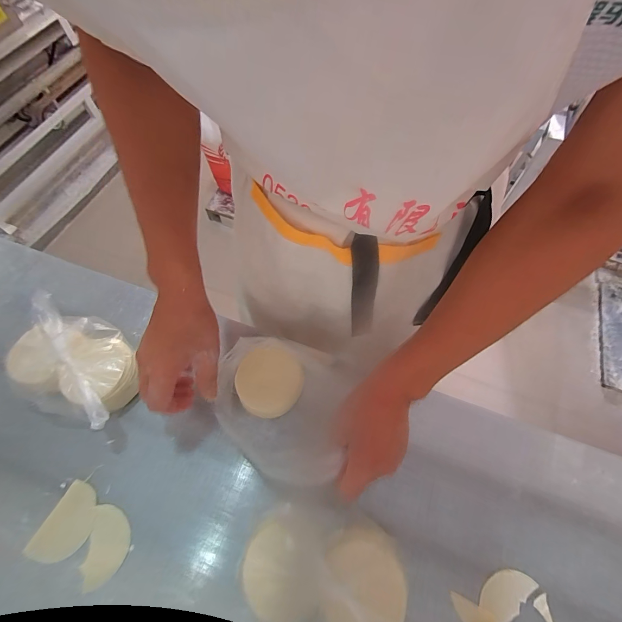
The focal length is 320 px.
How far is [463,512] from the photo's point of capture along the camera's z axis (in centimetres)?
40.6

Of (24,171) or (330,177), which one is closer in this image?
(330,177)

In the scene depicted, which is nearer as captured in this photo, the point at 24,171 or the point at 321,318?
the point at 321,318

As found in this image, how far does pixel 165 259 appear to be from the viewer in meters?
0.327

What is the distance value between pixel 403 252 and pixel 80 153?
2608mm

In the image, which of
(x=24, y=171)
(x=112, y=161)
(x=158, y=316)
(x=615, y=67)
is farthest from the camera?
(x=112, y=161)

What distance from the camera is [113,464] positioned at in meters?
0.426

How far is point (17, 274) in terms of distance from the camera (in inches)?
22.46

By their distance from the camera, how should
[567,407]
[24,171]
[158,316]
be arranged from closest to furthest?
[158,316] → [567,407] → [24,171]

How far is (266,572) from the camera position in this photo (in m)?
0.334

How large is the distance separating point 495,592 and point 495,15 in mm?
520

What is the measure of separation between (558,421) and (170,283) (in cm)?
148.3

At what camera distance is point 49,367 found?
1.383 feet

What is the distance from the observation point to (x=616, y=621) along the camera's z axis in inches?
14.13

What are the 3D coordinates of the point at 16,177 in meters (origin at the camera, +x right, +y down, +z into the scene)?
(-1.665, -0.754, 1.811)

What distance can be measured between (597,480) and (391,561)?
303mm

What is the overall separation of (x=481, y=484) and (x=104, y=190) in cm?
235.2

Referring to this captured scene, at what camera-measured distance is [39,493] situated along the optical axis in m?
0.406

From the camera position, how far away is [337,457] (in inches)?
15.19

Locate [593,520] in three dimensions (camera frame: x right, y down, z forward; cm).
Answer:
(35.4, 26.3, 40.1)

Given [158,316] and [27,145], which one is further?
[27,145]

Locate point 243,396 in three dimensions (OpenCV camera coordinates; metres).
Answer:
(-0.092, 0.117, 0.436)

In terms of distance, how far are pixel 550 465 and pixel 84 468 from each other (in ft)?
2.027
